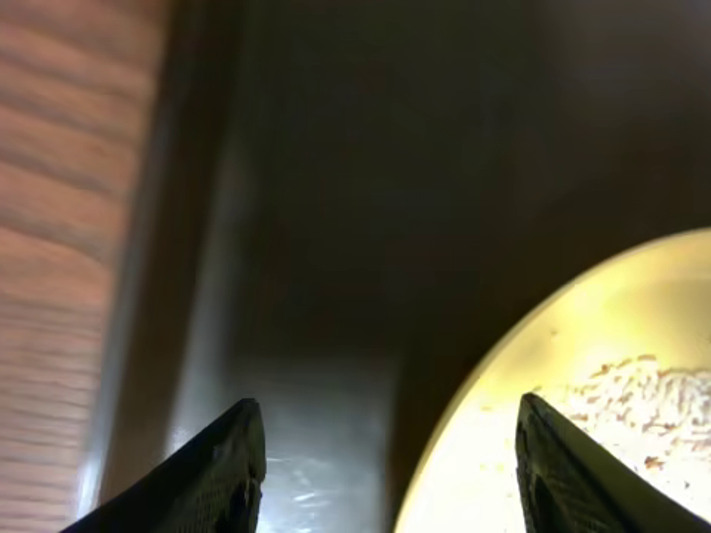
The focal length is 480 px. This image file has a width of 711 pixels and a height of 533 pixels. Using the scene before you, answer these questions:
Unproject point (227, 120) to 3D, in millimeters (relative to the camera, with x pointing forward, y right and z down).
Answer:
(124, -32, -37)

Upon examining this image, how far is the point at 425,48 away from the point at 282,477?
0.120 m

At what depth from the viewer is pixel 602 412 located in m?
0.132

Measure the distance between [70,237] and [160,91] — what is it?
1.67 inches

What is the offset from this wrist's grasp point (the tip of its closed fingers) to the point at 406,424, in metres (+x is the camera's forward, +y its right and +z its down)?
(0.034, 0.009, 0.008)

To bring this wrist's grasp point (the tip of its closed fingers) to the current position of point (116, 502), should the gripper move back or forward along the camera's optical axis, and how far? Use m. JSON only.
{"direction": "back", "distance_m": 0.033}

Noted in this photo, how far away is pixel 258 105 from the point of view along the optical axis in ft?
0.409

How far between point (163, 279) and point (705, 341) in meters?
0.152

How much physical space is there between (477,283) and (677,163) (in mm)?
73

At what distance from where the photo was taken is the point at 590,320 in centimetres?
13.1

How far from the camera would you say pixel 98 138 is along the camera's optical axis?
0.397ft

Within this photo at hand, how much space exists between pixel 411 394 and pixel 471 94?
0.084 metres

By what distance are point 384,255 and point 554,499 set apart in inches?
2.97

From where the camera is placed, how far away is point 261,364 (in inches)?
4.90

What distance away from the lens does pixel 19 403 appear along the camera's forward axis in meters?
0.119

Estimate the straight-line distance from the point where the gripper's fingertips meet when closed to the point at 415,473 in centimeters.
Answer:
4.0

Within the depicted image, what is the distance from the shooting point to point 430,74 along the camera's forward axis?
0.130m

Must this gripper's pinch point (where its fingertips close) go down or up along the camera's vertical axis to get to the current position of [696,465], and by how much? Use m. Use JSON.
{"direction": "down", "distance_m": 0.024}

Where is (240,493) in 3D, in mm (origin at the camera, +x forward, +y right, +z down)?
(85, -20, 40)

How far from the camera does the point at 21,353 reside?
0.119 metres

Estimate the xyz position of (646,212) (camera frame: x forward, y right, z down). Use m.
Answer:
(0.137, 0.086, -0.016)

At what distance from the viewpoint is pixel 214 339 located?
123 mm
